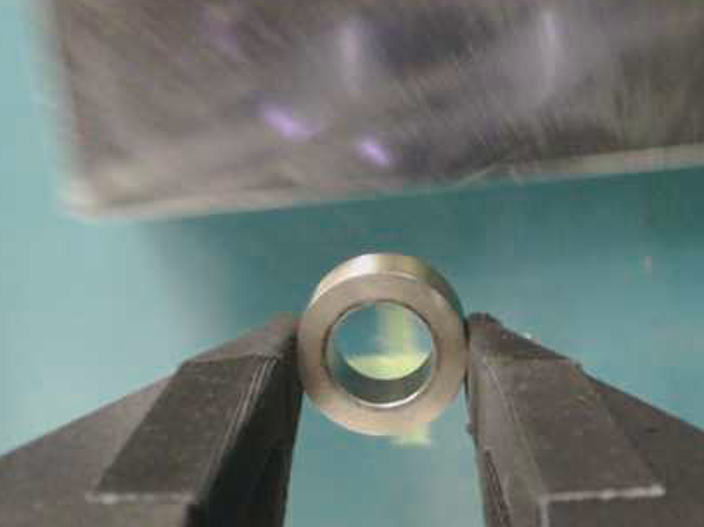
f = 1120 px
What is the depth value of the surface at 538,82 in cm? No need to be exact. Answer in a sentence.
It's 17 centimeters away.
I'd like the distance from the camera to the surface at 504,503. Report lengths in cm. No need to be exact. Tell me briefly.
About 13 centimeters from the camera.
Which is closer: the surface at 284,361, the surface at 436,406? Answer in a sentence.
That would be the surface at 284,361.
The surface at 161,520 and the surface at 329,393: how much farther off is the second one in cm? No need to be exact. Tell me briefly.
Around 7 centimeters deeper.
